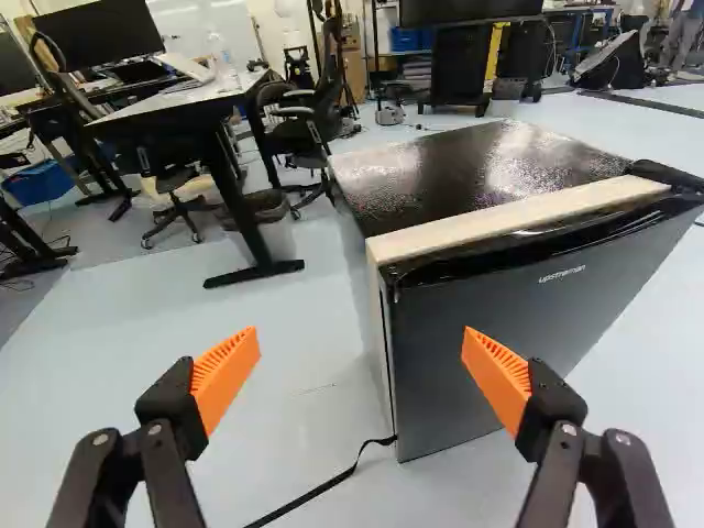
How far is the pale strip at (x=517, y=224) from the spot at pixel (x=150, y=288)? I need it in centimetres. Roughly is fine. Approximately 189 cm.
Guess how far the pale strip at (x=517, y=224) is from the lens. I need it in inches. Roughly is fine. Approximately 13 in.
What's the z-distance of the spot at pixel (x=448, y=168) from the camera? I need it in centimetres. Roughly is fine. Approximately 46 cm.
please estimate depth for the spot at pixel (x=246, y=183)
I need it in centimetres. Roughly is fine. Approximately 258 cm.
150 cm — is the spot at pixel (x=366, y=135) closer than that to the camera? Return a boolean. False
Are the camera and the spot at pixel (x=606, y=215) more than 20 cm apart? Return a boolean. True
